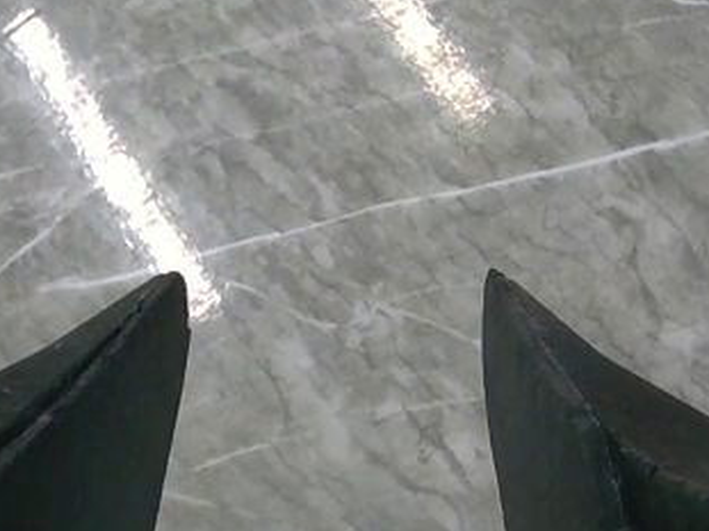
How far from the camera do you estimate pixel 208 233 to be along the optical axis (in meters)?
0.347

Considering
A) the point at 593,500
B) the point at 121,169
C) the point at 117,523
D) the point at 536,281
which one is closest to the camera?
the point at 593,500

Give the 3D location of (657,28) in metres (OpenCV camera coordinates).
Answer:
(0.112, -0.087, 0.323)

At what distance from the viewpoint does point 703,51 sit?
32.0 centimetres

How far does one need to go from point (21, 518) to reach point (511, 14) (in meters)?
0.290

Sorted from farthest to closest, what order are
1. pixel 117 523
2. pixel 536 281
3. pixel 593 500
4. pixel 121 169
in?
1. pixel 121 169
2. pixel 536 281
3. pixel 117 523
4. pixel 593 500

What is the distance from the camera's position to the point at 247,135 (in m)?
0.346

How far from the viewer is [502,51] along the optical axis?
1.087 ft

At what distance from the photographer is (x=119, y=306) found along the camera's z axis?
0.124m

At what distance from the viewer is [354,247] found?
0.338 m

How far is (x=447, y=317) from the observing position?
331 mm

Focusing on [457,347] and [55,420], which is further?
[457,347]

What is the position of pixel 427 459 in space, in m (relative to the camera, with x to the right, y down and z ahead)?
(0.026, 0.070, 0.331)

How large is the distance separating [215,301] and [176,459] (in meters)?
0.061

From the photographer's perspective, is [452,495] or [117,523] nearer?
[117,523]

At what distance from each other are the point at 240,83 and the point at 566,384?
27.2 cm

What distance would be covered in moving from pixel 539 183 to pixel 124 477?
0.793 feet

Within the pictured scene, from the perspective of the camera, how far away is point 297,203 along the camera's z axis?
1.121ft

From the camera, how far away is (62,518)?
92mm

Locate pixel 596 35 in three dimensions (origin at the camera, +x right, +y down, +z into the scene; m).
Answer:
(0.090, -0.086, 0.326)

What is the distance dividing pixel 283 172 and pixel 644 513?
289 mm

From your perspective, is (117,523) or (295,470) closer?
(117,523)

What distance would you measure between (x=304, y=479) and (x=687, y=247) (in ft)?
0.533
